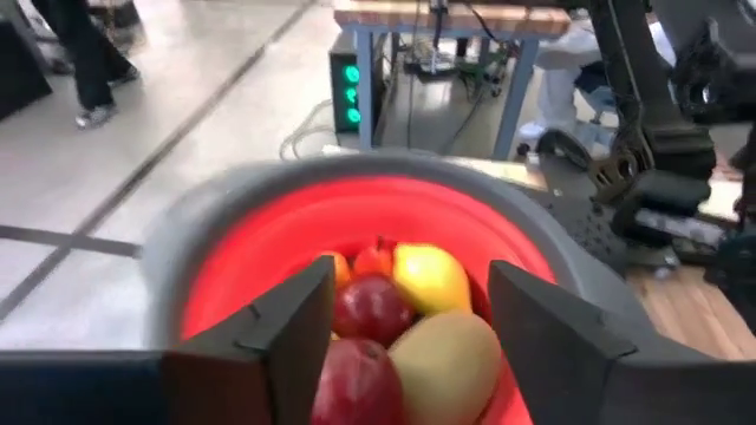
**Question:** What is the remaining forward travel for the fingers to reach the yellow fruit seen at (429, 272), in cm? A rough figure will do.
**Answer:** About 10 centimeters

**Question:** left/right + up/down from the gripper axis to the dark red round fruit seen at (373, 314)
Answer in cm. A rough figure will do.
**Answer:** 1 centimeter left, then 6 centimeters down

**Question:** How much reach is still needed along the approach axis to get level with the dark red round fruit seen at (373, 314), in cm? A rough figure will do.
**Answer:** About 7 centimeters

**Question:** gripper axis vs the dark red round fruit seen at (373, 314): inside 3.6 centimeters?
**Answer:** Nope

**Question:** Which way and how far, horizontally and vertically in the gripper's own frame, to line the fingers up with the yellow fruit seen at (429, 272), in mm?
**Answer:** 17 millimeters right, 49 millimeters down

